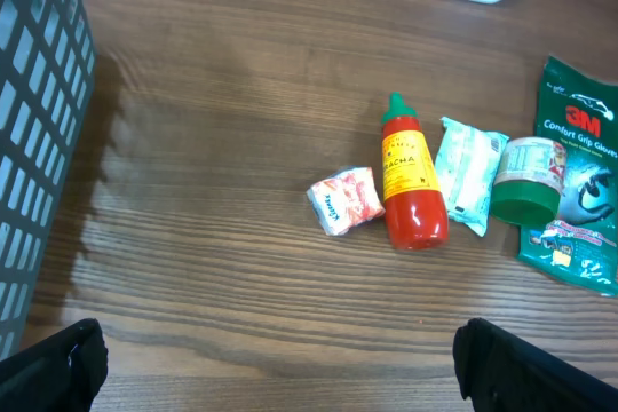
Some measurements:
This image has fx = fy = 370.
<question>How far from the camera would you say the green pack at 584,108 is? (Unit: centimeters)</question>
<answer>About 49.1 cm.</answer>
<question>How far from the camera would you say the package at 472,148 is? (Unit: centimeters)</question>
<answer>About 42.8 cm.</answer>
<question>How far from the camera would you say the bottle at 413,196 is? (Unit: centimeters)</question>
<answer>About 37.0 cm.</answer>
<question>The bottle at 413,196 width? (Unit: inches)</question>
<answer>2.0 in</answer>
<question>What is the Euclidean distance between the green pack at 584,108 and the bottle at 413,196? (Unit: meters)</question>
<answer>Just about 0.321 m.</answer>
